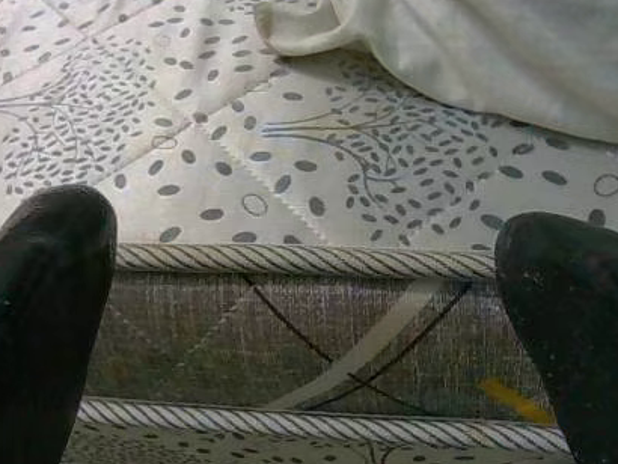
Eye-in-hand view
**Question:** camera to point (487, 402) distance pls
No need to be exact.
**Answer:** ~23 cm.

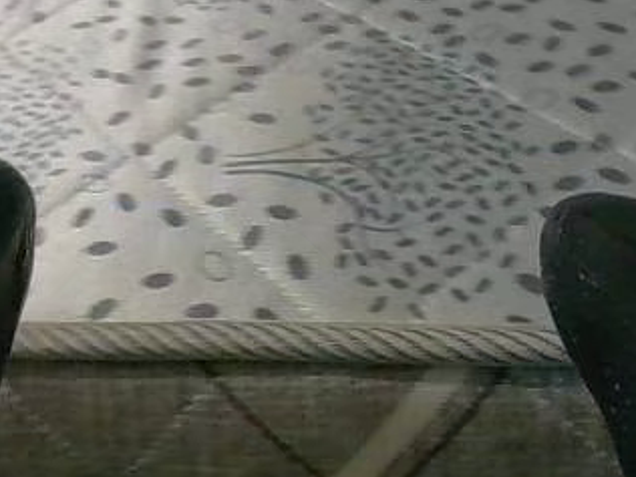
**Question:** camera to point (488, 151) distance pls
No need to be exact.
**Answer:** ~26 cm.

